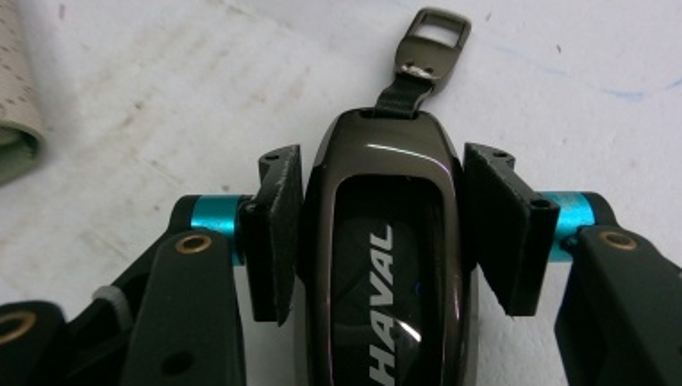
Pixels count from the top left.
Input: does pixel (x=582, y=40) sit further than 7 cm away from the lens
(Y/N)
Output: Y
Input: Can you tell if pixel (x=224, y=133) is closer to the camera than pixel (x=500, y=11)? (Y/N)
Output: Y
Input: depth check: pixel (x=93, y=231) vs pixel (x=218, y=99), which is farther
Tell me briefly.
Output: Given pixel (x=93, y=231) and pixel (x=218, y=99), the farther one from the lens is pixel (x=218, y=99).
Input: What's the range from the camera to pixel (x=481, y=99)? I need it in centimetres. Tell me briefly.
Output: The distance from the camera to pixel (x=481, y=99) is 13.3 cm.
